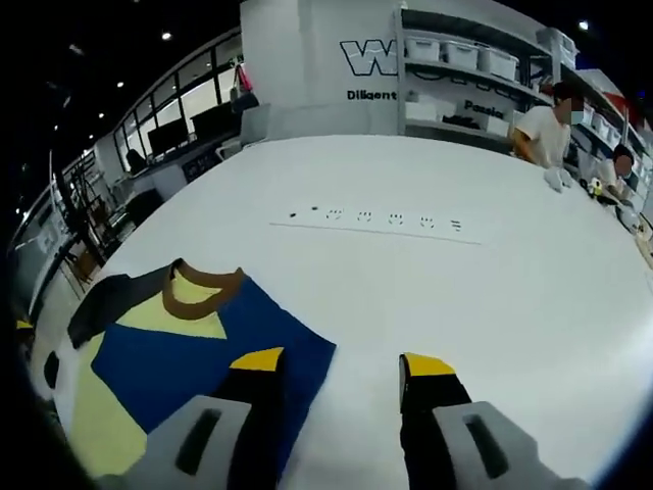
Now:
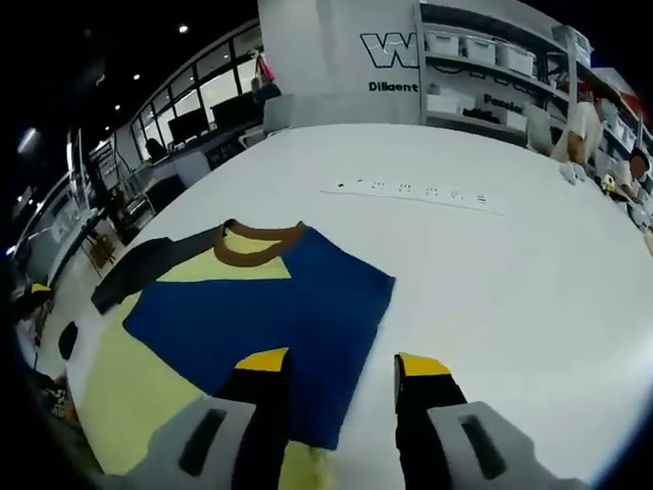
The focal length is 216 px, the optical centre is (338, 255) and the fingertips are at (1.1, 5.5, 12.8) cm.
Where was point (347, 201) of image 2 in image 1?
[296, 236]
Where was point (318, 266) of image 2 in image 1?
[254, 325]
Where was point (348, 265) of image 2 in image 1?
[284, 325]
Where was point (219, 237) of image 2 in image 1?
[168, 279]
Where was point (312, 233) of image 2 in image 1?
[249, 283]
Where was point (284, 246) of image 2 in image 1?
[222, 298]
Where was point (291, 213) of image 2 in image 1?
[237, 252]
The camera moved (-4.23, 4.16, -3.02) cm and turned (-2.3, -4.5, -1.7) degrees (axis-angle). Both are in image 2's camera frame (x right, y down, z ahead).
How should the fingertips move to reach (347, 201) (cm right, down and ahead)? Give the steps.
Match in image 1: (296, 236)
Lens distortion: small
Without the rotation = (296, 236) rotated by (2.3, 4.5, 1.7) degrees = (314, 227)
Shift in x = 314 - 347 = -33 px
Pixels from centre = 314 - 338 = -24 px
Depth = (focal length × move right - pixels from centre × move ahead) / shift = (216 × (-4.23) - (-24) × (-3.02)) / (-33) = (-913.68 - 72.48) / (-33) = -986.16 / (-33) = 29.9 cm
Right of the camera ≈ 1.3 cm
Down from the camera ≈ -7.7 cm
Offset = (right, down, depth) - fingertips = (1.3, -7.7, 29.9) - (1.1, 5.5, 12.8) = (0.2, -13.2, 17.1) cm
Is that point where the fingertips would close? no
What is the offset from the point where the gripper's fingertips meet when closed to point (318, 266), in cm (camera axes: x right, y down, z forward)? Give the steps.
Match in image 1: (254, 325)
Lens distortion: too large to triangulate
Depth ≈ 20.7 cm
Right of the camera = (x - centre x) × depth / focal length = (318 - 338) × 20.7 / 216 = -1.9 cm
Down from the camera = (y - centre y) × depth / focal length = (266 - 255) × 20.7 / 216 = 1.1 cm
Offset = (right, down, depth) - fingertips = (-1.9, 1.1, 20.7) - (1.1, 5.5, 12.8) = (-3.0, -4.4, 7.9) cm
Is that point where the fingertips would close? no
